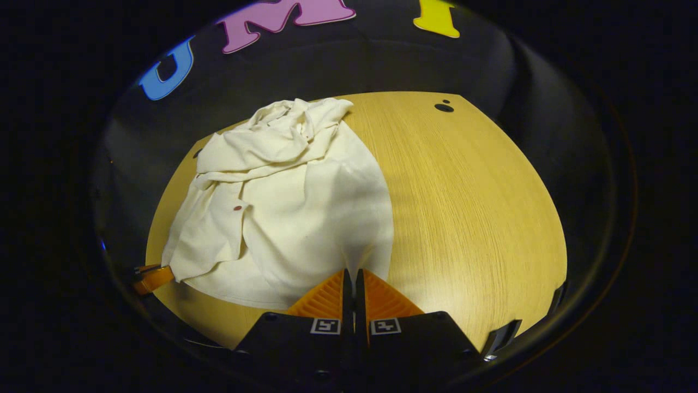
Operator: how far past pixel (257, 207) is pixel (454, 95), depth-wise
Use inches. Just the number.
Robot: 6.6
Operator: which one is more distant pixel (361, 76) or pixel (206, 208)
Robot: pixel (361, 76)
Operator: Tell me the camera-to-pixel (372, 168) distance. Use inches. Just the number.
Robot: 10.3
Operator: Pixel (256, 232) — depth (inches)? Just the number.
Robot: 8.6
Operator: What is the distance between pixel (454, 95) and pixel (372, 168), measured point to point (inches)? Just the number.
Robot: 20.4
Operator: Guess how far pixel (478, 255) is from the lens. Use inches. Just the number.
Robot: 6.7
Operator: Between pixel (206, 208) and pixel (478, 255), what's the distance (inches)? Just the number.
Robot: 18.7
